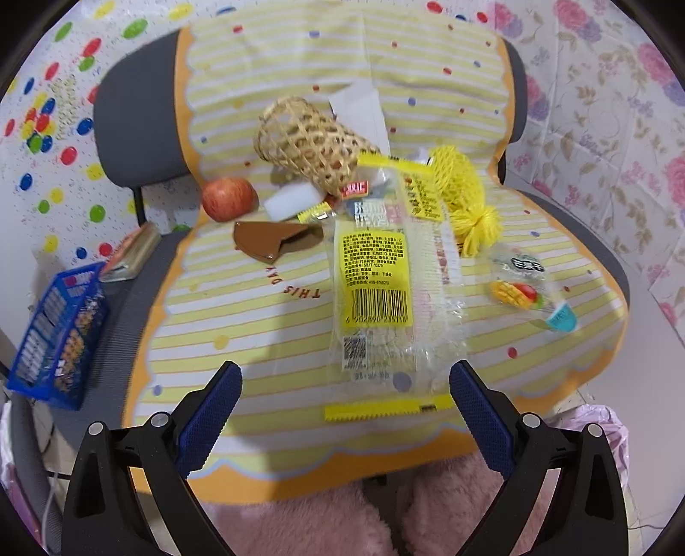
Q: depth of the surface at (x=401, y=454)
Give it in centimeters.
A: 14.9cm
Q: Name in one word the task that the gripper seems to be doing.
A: Grasping
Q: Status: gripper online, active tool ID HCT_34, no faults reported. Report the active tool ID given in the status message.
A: HCT_34
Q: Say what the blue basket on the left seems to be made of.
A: The blue basket seems to be made of plastic.
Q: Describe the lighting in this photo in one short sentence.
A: The scene is brightly lit, with a soft shadow falling across the striped cover.
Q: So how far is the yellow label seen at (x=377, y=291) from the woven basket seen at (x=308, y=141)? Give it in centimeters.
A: 17.8cm
